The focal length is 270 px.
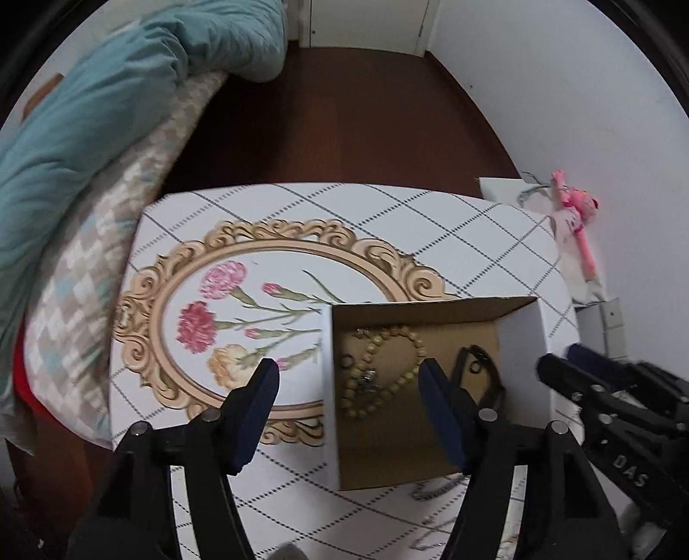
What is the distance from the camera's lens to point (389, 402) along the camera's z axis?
0.208 metres

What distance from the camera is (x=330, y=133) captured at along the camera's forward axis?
0.906 m

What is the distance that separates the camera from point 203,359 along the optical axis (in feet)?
0.678

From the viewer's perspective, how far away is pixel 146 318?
0.211 meters

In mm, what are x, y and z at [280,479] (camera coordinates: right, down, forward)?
(-57, 158, 180)

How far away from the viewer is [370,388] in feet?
0.681

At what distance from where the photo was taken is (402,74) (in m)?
1.172

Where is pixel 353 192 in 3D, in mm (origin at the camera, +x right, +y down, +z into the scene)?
(7, -109, 275)

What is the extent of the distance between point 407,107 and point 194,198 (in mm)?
1195

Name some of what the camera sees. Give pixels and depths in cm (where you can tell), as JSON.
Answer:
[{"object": "beige bead bracelet", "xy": [389, 366]}, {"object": "open cardboard box", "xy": [522, 344], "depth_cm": 19.3}, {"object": "black band", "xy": [480, 366]}, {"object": "teal quilt", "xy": [86, 107]}, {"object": "ring", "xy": [346, 361]}]

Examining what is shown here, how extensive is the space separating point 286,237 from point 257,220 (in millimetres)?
38

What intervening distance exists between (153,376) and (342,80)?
1500mm

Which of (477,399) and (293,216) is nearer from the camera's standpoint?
(477,399)

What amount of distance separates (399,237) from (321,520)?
283mm

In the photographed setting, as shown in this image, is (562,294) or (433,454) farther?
(562,294)

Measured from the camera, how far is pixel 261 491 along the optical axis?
6.82 inches

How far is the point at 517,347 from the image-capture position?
20.1 centimetres

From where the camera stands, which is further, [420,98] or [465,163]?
[420,98]
